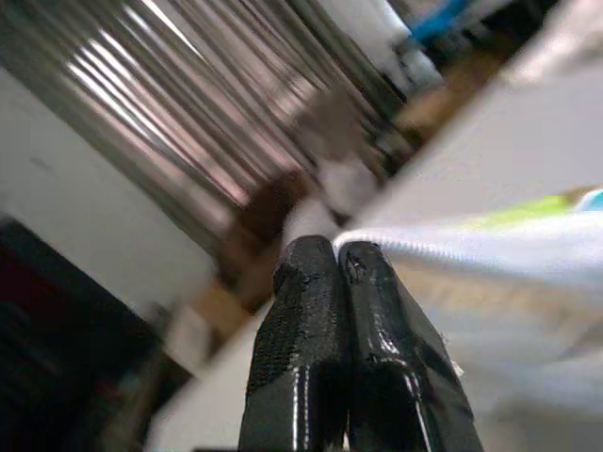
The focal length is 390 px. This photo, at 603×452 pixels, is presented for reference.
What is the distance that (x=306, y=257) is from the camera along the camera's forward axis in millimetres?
81

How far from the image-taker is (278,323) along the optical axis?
0.07m

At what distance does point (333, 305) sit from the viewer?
0.07 meters

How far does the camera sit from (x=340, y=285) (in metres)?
0.07

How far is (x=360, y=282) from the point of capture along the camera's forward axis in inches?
2.85

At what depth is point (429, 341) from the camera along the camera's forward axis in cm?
6.5

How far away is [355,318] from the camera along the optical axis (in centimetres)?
6.7

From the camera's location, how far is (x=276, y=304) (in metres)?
0.07

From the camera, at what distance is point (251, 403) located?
2.39 inches

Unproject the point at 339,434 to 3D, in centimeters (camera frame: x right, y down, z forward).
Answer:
(0.6, 3.5, 6.3)
